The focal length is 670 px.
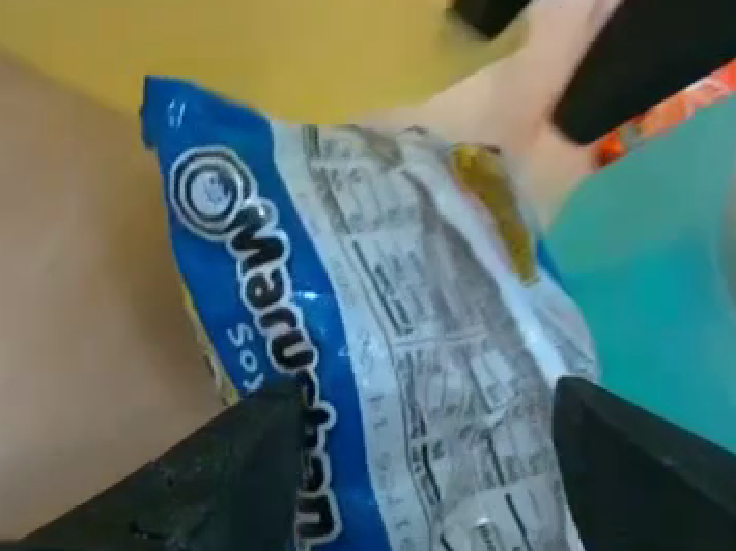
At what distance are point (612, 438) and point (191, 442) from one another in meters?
0.052

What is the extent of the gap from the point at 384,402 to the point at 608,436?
0.034 metres

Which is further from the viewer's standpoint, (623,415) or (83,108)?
(83,108)

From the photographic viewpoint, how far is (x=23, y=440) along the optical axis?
10.5 cm

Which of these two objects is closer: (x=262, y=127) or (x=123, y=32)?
(x=262, y=127)

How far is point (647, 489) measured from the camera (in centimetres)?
7.5

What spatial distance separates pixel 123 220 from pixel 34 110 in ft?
0.081

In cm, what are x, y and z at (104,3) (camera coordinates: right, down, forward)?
(-5.4, -5.6, 13.7)

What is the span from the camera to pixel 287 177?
0.111 meters

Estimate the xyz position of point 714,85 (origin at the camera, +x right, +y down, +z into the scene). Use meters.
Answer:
(0.150, -0.082, 0.291)

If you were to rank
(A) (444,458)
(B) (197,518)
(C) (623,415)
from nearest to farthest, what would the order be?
(B) (197,518)
(C) (623,415)
(A) (444,458)

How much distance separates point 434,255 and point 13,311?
7.2 cm

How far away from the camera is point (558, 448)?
0.100 metres

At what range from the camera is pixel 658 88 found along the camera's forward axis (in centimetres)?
12.2

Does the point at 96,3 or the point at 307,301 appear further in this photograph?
the point at 96,3

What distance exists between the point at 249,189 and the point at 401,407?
42 millimetres

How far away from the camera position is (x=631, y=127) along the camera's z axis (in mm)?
293

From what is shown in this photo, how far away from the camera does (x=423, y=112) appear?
20.6 centimetres

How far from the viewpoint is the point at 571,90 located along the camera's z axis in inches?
5.26

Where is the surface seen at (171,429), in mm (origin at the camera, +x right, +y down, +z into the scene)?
(-36, 28, 122)

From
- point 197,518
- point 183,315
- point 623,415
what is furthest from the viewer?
point 183,315

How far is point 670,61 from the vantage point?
120 millimetres
